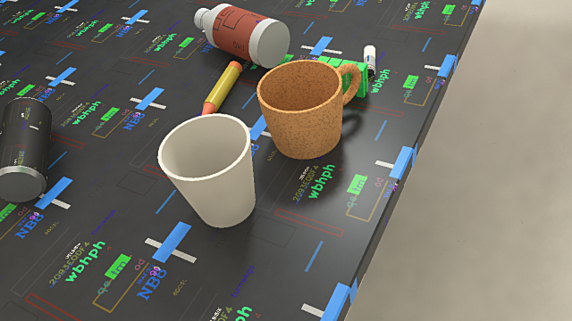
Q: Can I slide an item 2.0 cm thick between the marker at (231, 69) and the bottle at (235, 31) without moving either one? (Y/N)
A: N.
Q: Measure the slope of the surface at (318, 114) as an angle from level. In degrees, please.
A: 89
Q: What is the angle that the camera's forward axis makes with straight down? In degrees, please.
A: 44
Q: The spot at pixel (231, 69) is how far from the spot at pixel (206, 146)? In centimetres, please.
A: 17.8
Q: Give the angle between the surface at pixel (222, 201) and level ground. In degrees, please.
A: 81
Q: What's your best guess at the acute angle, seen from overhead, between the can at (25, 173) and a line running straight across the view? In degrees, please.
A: 72
